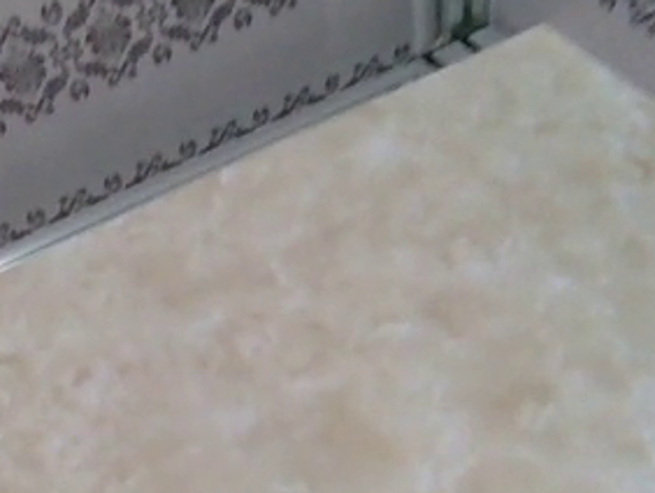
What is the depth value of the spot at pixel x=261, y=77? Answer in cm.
about 66.7 cm
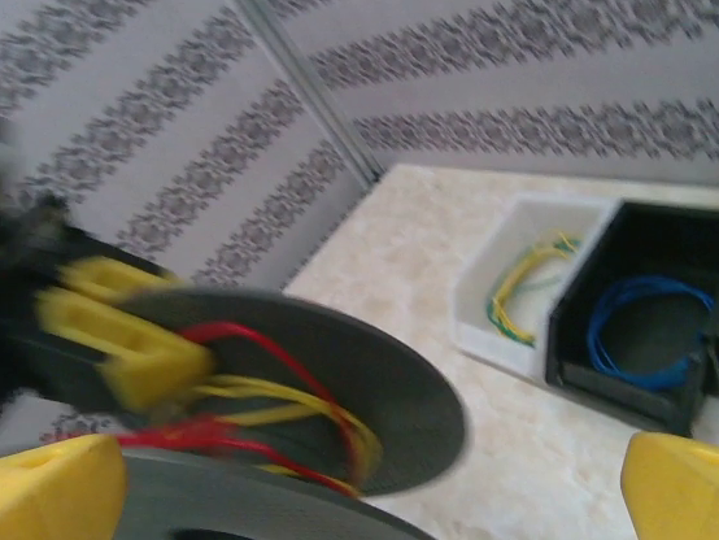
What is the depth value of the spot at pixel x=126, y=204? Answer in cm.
about 77.4 cm
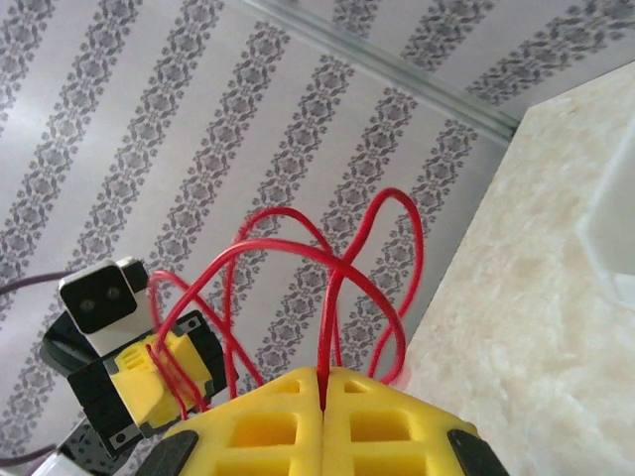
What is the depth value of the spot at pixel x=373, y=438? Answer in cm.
about 7.2 cm
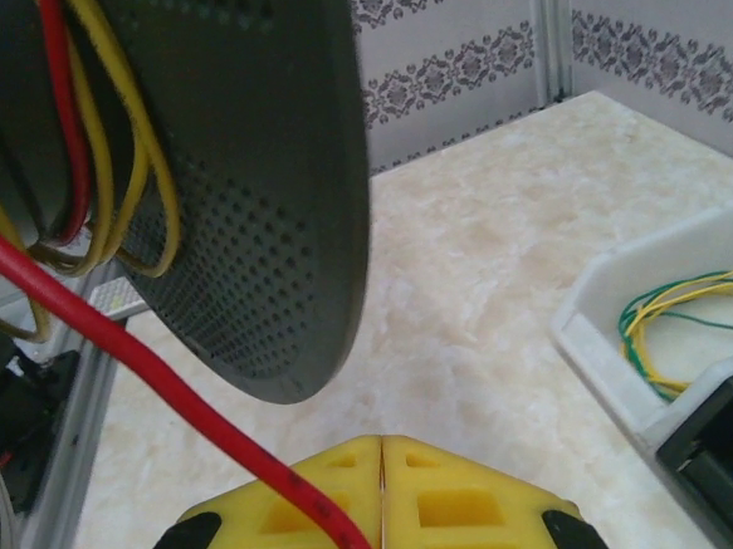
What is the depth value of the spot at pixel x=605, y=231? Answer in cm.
about 48.3 cm
